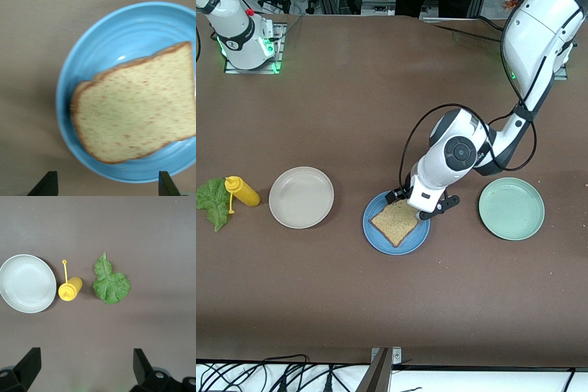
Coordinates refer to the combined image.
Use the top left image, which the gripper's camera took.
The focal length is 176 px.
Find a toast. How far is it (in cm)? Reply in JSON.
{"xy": [140, 104], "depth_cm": 18.2}
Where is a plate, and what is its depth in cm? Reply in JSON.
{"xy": [79, 61], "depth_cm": 17.0}
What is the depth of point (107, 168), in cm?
21.4
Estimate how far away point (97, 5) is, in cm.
17.0
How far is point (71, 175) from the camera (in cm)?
22.3
